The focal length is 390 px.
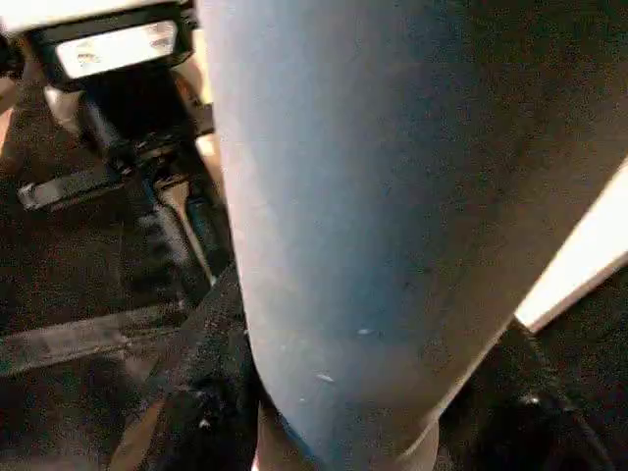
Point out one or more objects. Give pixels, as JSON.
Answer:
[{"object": "leg", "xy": [334, 246]}]

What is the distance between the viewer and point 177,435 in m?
0.059

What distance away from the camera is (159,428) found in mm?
60

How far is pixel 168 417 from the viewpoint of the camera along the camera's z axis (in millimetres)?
61
